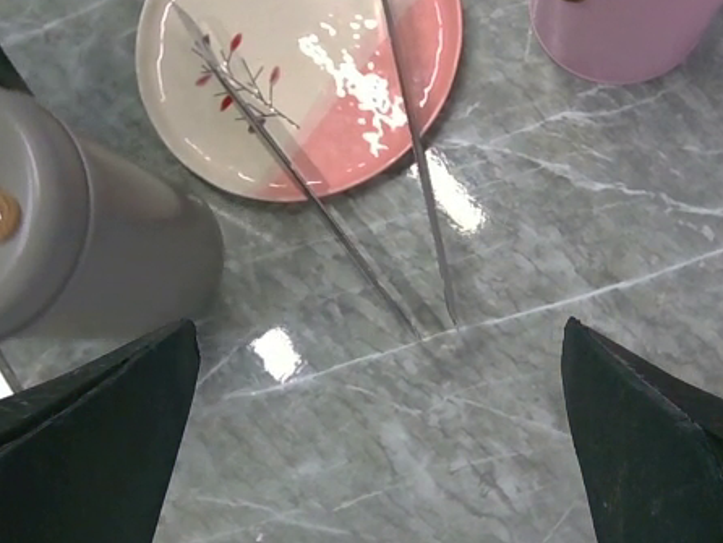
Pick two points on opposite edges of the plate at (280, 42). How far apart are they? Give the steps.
Real size ≈ 20.9 cm
Opposite edges: (136, 42), (461, 42)
Size in pixels = 461 − 136 = 325 px
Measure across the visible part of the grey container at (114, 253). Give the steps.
Real size ≈ 9.2 cm
Opposite edges: (45, 109), (45, 334)
Size in pixels = 334 − 109 = 225 px
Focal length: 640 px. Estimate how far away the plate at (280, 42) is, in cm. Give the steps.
Depth = focal length × real size ÷ size in pixels = 640 × 20.9 ÷ 325 = 41.2 cm
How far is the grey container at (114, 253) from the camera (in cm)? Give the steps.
Depth = focal length × real size ÷ size in pixels = 640 × 9.2 ÷ 225 = 26.2 cm
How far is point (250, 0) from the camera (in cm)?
41.0
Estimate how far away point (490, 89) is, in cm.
39.0
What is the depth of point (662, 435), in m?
0.091
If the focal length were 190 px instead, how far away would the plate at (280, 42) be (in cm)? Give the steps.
Depth = focal length × real size ÷ size in pixels = 190 × 20.9 ÷ 325 = 12.2 cm
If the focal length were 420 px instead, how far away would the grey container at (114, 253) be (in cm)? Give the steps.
Depth = focal length × real size ÷ size in pixels = 420 × 9.2 ÷ 225 = 17.2 cm
